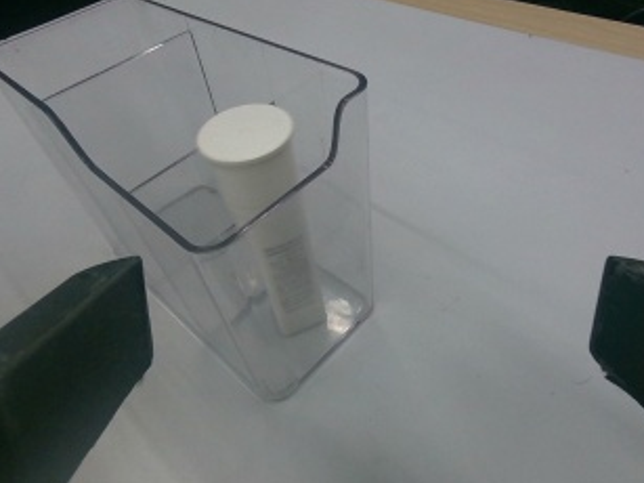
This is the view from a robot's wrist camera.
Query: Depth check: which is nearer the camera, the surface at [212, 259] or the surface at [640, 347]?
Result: surface at [640, 347]
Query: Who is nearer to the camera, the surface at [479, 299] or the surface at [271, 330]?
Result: surface at [271, 330]
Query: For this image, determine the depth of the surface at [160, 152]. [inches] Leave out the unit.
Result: 8
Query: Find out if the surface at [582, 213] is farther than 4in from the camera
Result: yes
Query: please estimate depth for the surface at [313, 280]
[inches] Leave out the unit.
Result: 6
